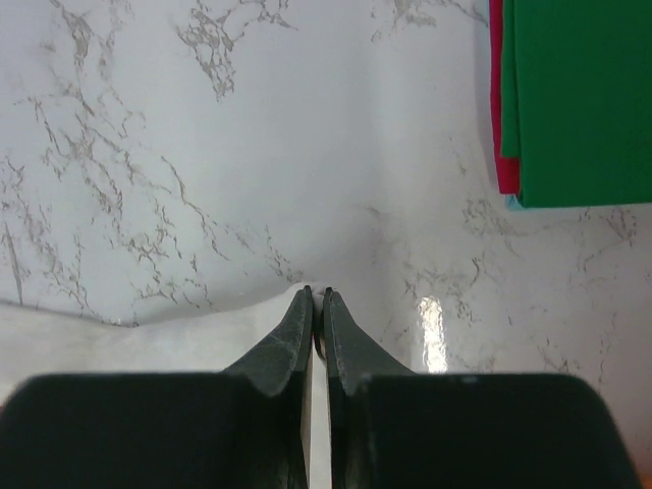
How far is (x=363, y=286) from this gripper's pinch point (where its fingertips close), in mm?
69

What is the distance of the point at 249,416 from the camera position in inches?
1.58

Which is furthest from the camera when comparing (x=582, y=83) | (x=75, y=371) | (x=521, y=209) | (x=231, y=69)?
(x=75, y=371)

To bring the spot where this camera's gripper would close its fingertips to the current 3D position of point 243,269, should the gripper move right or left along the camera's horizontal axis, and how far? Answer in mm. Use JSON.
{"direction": "left", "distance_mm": 43}

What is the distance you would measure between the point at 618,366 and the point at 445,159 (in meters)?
0.135

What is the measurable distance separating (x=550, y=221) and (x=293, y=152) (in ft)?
0.449

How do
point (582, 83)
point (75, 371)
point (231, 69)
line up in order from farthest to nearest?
point (75, 371), point (231, 69), point (582, 83)

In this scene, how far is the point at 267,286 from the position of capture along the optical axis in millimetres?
221

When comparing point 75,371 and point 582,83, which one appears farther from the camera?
point 75,371

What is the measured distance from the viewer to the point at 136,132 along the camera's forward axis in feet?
0.746

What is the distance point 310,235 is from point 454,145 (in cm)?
8.9

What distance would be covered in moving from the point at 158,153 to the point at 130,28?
0.073 m

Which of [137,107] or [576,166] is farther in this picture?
[137,107]

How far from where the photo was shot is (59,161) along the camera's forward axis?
0.235m

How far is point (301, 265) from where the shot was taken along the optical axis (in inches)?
8.57

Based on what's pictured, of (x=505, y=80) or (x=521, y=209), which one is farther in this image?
(x=521, y=209)

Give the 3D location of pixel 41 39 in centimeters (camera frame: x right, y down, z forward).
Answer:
(-16.7, -12.2, 23.3)

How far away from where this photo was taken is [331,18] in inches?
8.24

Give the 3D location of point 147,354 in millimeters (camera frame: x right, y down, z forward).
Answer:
(-104, 64, 233)

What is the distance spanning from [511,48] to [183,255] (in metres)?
0.192

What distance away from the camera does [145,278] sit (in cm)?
23.1

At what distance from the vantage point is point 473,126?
202 mm

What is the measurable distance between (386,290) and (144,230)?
0.142 meters

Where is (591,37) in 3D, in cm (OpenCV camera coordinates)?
(10.7, -8.3, 15.7)

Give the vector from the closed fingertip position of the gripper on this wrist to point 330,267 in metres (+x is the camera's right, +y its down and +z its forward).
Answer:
(0.006, -0.009, 0.067)

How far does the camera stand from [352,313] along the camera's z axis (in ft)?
0.706

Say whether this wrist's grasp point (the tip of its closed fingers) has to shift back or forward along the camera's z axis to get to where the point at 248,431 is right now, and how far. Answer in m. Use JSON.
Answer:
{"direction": "back", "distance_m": 0.109}
